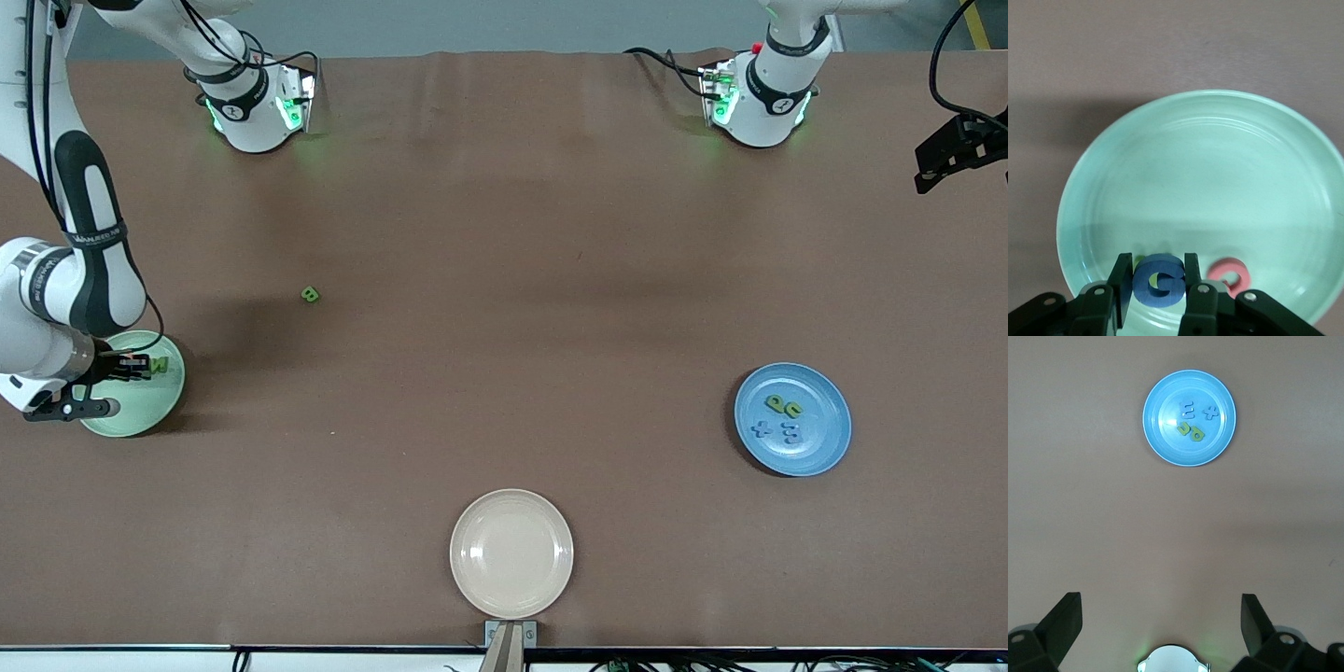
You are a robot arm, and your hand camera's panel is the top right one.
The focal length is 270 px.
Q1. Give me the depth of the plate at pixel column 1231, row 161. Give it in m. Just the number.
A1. 0.185

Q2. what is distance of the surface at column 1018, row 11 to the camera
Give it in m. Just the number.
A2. 0.163

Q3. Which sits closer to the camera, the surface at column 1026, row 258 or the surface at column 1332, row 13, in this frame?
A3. surface at column 1332, row 13

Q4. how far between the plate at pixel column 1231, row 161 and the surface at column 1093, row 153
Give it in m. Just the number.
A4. 0.090

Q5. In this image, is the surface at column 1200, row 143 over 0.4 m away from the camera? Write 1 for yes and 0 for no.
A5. 0

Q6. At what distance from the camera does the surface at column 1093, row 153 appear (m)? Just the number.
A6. 0.162

